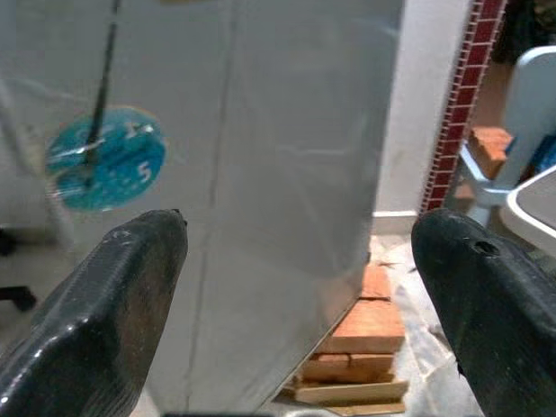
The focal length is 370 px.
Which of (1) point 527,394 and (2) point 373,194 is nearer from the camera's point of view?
(1) point 527,394

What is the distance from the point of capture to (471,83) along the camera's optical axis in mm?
926

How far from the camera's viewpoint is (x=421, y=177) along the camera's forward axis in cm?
111.8

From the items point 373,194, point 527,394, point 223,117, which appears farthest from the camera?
point 373,194

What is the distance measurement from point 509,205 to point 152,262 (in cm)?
77.0

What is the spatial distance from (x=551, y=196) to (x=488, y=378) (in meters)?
0.802

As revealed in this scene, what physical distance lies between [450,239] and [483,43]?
3.275 ft

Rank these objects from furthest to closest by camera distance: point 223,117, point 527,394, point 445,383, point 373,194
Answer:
point 445,383 → point 373,194 → point 223,117 → point 527,394

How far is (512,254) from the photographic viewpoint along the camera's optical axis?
7.1 cm

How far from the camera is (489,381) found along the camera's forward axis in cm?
7.0

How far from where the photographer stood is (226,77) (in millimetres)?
285

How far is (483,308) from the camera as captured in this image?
0.071 metres

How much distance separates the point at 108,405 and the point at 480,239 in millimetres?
79

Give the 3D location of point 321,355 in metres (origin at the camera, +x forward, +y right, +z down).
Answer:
(0.792, 0.095, 0.319)

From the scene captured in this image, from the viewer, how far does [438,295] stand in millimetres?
89

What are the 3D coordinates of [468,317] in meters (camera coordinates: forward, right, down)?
(0.076, 0.040, 0.023)

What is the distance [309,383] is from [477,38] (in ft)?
2.960

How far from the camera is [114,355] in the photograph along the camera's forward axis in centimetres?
6.2

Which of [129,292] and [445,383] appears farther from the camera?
[445,383]

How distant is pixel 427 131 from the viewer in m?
1.024

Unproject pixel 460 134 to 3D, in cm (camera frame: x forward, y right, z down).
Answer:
(100.5, 50.4, -20.4)
